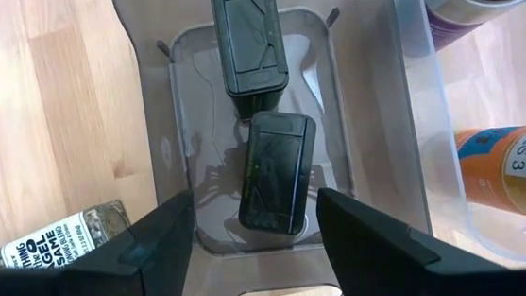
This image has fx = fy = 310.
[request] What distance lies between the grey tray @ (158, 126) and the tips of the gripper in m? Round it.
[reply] My estimate: 0.15 meters.
